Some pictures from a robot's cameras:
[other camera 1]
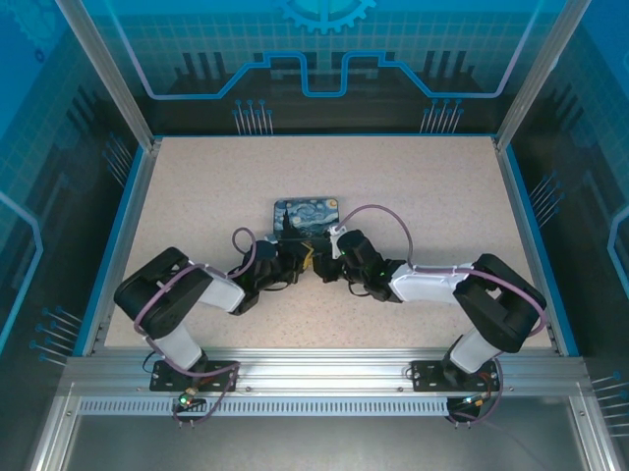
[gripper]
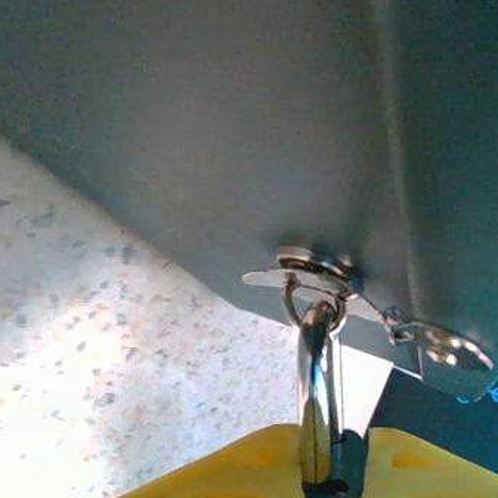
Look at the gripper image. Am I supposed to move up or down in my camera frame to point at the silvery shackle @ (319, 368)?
Up

